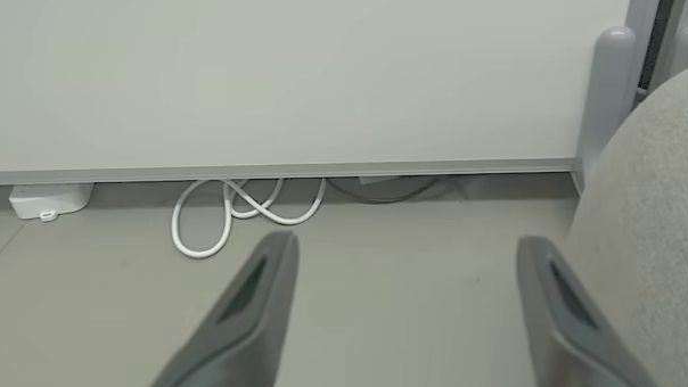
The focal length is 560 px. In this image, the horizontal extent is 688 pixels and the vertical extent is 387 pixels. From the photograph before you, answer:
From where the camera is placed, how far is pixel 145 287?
2.216ft

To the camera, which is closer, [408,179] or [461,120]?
[461,120]

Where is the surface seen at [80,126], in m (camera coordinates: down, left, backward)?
(-0.077, 0.308, -0.698)

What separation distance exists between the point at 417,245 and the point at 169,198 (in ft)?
1.173

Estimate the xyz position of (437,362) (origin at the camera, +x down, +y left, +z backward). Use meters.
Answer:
(0.170, -0.093, -0.545)

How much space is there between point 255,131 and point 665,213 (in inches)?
20.06

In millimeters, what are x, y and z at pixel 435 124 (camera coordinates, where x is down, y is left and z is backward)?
(-79, -105, -640)

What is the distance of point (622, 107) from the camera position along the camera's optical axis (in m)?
0.592

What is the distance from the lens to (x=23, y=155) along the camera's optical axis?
0.736 meters

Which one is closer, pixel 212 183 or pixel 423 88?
pixel 423 88

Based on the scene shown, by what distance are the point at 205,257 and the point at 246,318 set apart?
64.1cm

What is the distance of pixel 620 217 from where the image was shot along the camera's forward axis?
27.8 centimetres

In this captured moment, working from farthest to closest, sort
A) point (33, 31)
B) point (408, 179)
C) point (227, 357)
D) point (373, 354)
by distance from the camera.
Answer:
1. point (408, 179)
2. point (33, 31)
3. point (373, 354)
4. point (227, 357)

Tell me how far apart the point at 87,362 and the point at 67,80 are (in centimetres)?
30.8

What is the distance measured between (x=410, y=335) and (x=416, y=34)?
0.312 metres

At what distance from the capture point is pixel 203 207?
0.778 m

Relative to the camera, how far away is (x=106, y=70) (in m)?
0.644

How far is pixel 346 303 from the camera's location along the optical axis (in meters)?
0.621

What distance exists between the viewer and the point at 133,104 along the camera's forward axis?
66.9 cm

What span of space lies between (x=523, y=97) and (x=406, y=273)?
9.45 inches

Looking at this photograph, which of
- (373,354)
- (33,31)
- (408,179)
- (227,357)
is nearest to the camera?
(227,357)

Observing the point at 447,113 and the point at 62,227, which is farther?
the point at 62,227

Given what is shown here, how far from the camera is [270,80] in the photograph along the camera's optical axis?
62.8 centimetres
